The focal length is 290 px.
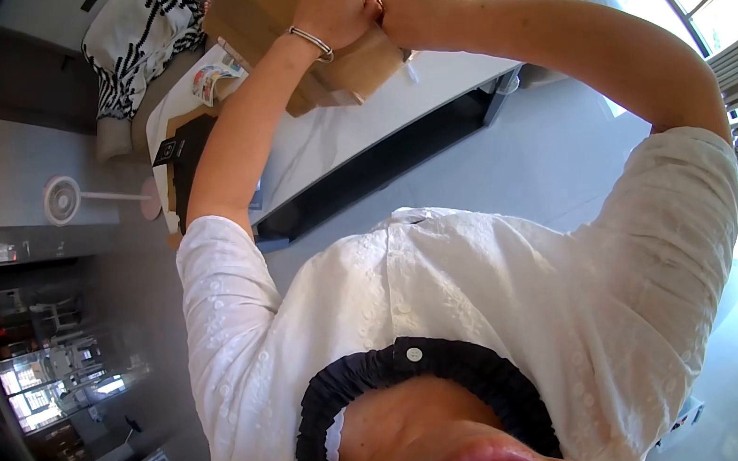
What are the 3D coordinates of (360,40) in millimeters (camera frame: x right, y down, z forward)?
(-12, -218, 279)

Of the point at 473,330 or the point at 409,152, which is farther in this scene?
the point at 409,152

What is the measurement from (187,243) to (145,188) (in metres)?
2.427

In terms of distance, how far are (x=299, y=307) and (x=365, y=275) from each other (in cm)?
6.1

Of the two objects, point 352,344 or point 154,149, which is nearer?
point 352,344

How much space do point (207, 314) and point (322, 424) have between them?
120 mm

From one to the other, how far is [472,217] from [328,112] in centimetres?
53.3

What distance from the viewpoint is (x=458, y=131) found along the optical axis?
48.53 inches

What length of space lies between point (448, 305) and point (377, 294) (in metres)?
0.061

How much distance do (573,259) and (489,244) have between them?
0.075 metres

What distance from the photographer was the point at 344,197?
1.391m

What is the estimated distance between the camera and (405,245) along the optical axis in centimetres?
27.6

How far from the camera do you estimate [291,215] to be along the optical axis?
4.422ft

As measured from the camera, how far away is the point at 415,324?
19.5 centimetres

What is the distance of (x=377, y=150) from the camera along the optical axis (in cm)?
128.7

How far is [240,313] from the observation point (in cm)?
19.9

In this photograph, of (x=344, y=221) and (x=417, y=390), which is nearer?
(x=417, y=390)

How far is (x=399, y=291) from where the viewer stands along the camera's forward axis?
22.8 cm

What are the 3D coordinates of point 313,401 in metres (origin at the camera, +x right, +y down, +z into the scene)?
(-0.033, 0.099, 0.143)

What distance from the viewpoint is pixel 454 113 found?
1189 millimetres

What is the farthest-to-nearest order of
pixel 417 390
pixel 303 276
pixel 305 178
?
pixel 305 178, pixel 303 276, pixel 417 390

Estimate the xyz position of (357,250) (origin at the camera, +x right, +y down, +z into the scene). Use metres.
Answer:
(-0.011, 0.018, 0.266)

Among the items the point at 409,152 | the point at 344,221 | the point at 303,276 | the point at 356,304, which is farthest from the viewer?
the point at 344,221
